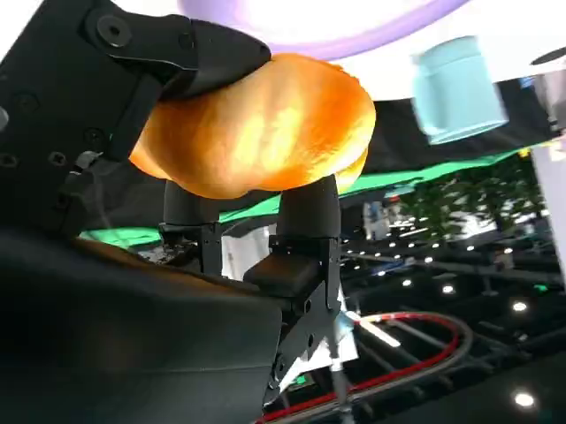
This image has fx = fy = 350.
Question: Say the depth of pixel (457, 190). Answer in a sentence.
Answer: The picture puts pixel (457, 190) at a depth of 3.55 m.

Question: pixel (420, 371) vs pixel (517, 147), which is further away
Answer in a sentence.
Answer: Between pixel (517, 147) and pixel (420, 371), the one that lies farther from the camera is pixel (420, 371).

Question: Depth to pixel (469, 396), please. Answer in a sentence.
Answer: Seen from the camera, pixel (469, 396) lies at a depth of 3.19 m.

